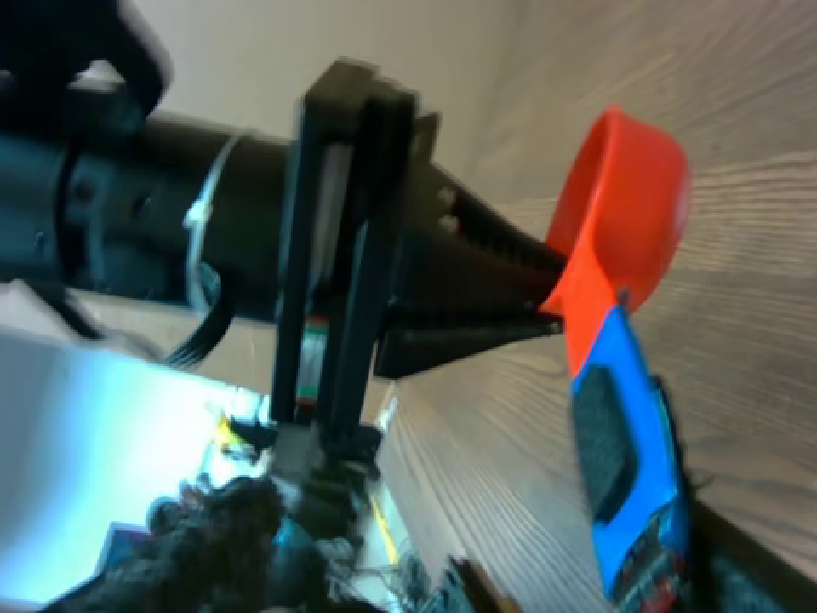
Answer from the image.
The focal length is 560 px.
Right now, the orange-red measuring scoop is 3.5 in from the gripper tips.
